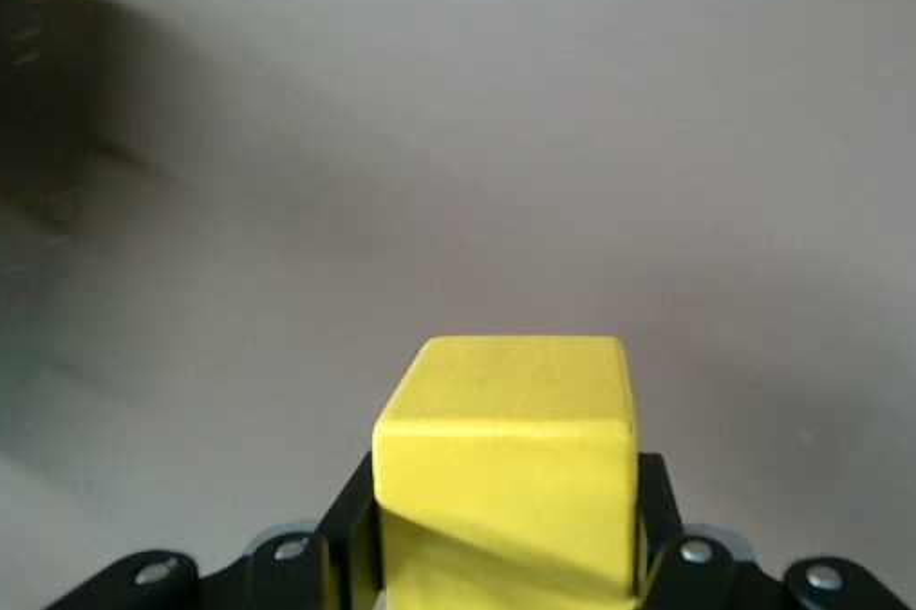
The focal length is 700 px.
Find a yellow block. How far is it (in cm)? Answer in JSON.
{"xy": [506, 434], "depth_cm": 12.9}
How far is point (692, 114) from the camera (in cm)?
40.1
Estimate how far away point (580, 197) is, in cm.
42.1
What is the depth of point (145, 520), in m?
0.522
